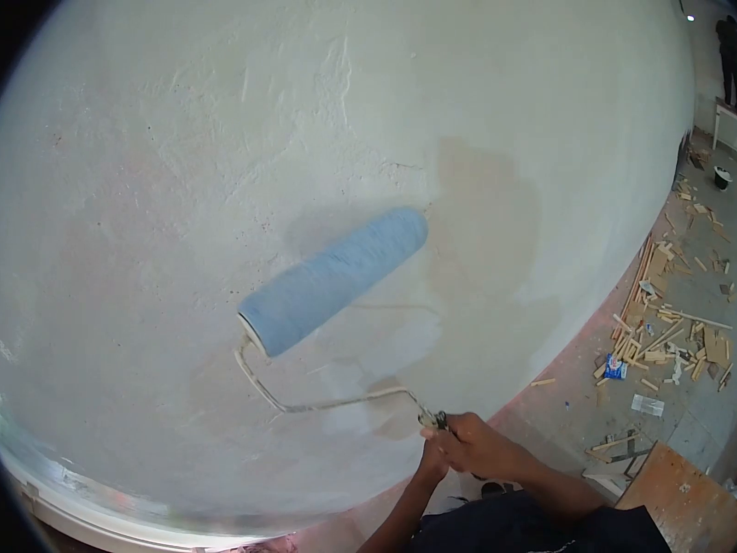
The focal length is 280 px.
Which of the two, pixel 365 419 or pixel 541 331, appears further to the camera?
pixel 541 331

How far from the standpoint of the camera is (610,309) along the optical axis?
1234 millimetres

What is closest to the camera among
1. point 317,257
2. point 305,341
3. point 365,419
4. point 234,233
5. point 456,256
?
point 317,257

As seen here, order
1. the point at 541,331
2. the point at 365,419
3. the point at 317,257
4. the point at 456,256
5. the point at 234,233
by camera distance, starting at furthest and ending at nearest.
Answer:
the point at 541,331
the point at 365,419
the point at 456,256
the point at 234,233
the point at 317,257

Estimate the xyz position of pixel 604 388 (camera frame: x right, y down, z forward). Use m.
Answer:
(1.255, 0.615, 1.030)

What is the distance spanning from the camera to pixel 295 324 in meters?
0.216

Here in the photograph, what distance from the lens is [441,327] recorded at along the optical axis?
0.520m

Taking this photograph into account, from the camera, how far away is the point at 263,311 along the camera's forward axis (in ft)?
0.652

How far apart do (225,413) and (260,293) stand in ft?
1.063

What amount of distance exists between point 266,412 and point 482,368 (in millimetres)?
607

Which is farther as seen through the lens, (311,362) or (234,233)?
(311,362)

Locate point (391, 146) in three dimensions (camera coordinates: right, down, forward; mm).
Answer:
(25, -151, 302)

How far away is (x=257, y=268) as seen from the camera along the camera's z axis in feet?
1.007

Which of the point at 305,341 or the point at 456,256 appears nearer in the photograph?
the point at 305,341

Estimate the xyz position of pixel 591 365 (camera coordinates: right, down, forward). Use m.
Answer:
(1.216, 0.499, 1.137)

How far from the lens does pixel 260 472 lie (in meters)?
0.556

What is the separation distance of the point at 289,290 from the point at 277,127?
0.159 m

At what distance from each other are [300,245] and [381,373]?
0.309 meters

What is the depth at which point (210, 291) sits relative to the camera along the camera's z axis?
292 mm

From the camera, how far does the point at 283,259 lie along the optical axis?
31.6 cm

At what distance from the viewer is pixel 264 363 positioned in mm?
381

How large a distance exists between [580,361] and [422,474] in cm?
131.7

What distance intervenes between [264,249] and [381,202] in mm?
150
